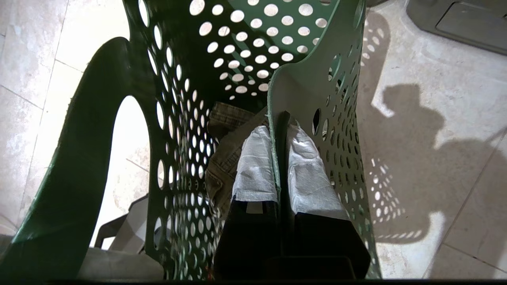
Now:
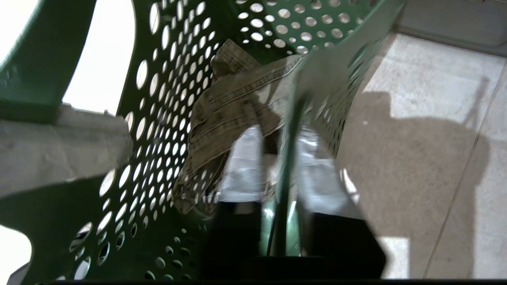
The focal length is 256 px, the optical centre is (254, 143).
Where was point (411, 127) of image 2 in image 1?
[447, 119]
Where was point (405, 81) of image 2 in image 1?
[446, 80]
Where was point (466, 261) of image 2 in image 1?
[481, 231]
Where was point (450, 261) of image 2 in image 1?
[467, 230]
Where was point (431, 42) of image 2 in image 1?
[474, 47]
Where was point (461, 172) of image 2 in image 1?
[486, 159]
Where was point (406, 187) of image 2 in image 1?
[436, 168]
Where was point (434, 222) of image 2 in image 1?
[458, 199]
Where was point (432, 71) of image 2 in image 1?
[472, 73]
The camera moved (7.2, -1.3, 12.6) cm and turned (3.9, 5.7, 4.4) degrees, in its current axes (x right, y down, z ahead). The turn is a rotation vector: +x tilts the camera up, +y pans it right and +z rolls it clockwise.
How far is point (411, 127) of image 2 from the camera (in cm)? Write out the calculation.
In image 1: (447, 119)
Lens distortion: small
With the camera's turn undone = (447, 119) rotated by (-3.9, -5.7, -4.4) degrees = (407, 125)
Disparity in x = 407 - 411 = -4 px, too small to triangulate
Estimated depth: about 43.7 cm
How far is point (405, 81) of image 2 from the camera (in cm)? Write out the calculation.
In image 1: (446, 80)
Lens distortion: small
With the camera's turn undone = (446, 80) rotated by (-3.9, -5.7, -4.4) degrees = (402, 89)
Disparity in y = 89 - 81 = 8 px, too small to triangulate
Estimated depth: about 43.7 cm
